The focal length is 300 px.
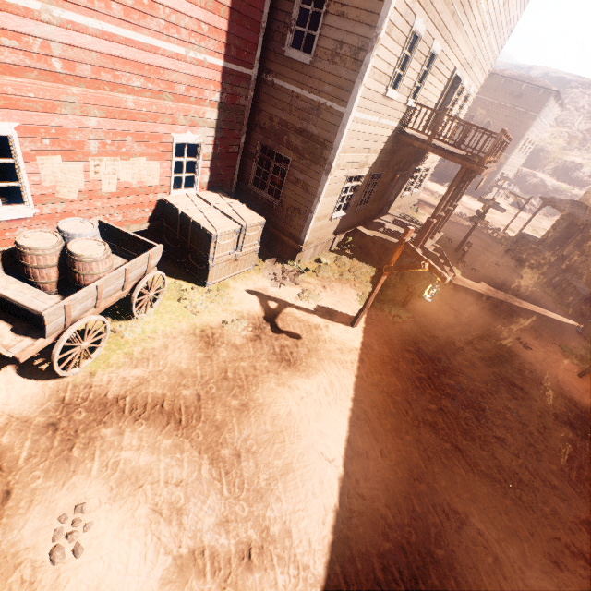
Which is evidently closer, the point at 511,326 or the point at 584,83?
the point at 511,326

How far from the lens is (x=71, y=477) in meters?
4.31

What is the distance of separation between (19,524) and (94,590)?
131cm

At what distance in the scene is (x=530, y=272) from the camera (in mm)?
18547

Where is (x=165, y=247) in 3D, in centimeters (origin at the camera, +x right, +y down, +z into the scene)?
(-387, -144, 880)

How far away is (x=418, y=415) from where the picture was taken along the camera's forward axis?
7188mm

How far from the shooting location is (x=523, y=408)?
28.1 ft

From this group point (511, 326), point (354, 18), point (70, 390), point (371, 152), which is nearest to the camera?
point (70, 390)

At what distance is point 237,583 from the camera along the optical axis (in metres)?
4.00

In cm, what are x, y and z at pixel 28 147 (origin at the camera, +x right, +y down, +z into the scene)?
(-483, -268, 534)

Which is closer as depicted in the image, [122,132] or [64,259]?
[64,259]

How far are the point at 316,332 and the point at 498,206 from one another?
1401 centimetres

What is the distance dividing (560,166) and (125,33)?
208 ft

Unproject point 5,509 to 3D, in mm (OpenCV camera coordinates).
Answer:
(-3806, 2802, 3873)

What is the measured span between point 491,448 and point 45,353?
990 centimetres

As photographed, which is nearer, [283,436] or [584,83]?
[283,436]

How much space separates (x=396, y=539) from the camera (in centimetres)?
498

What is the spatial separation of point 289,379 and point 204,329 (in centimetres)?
239

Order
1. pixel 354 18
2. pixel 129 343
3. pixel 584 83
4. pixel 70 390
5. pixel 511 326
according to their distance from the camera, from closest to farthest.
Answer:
1. pixel 70 390
2. pixel 129 343
3. pixel 354 18
4. pixel 511 326
5. pixel 584 83

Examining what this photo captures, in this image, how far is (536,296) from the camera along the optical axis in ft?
52.2

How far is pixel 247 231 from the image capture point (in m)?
8.42

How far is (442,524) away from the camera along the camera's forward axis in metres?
5.39

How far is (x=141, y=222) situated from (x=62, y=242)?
3.04 m
